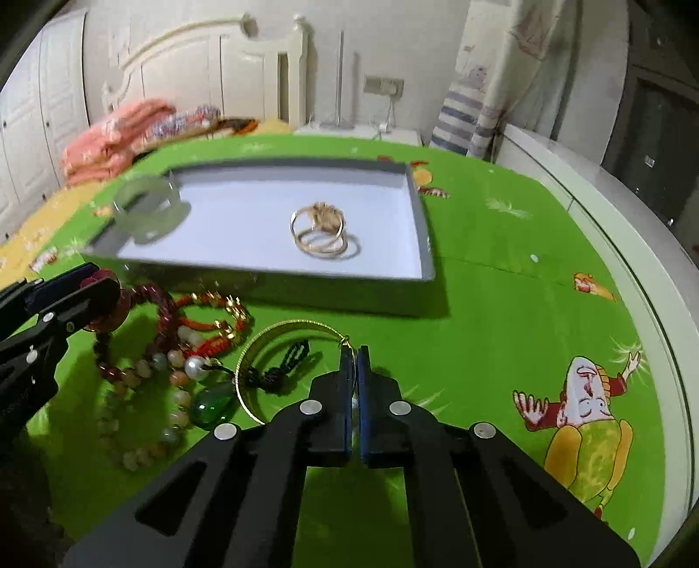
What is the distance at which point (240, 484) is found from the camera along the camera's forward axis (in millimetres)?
52

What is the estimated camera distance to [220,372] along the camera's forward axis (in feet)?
0.426

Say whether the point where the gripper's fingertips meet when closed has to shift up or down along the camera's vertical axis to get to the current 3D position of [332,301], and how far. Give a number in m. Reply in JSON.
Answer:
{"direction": "up", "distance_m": 0.029}

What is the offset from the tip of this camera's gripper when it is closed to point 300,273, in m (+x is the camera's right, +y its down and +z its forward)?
(-0.028, -0.044, 0.011)

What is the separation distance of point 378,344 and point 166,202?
28.9cm

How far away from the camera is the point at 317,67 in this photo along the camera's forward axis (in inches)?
35.70

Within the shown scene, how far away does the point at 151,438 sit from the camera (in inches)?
3.82

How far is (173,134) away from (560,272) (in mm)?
1195

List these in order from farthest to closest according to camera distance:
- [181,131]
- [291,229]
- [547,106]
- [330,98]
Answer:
[330,98] → [181,131] → [547,106] → [291,229]

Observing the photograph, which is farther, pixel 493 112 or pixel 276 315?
pixel 493 112

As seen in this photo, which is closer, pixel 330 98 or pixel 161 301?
pixel 161 301

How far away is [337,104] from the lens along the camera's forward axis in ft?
3.355

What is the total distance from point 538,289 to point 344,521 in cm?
21.2

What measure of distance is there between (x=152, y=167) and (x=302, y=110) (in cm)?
93.3

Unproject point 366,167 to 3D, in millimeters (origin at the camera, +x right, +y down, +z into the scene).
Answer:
(16, -125, 260)

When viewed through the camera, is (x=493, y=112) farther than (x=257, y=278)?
Yes

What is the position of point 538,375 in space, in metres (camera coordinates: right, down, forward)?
(0.117, 0.054, 0.133)

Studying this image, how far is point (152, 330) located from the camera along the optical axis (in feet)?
0.470

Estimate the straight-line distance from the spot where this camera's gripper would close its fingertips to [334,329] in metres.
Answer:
0.030

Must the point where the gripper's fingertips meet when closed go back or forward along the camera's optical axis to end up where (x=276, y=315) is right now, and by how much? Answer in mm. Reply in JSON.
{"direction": "forward", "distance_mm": 29}

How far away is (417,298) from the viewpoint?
148mm

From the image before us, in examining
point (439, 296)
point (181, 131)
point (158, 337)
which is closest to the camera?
point (158, 337)

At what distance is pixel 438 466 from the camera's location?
52 mm

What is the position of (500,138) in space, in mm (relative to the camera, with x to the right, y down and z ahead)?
(416, -418, 583)

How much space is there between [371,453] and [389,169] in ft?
0.853

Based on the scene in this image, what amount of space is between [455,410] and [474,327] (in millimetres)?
59

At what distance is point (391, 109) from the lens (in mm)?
1016
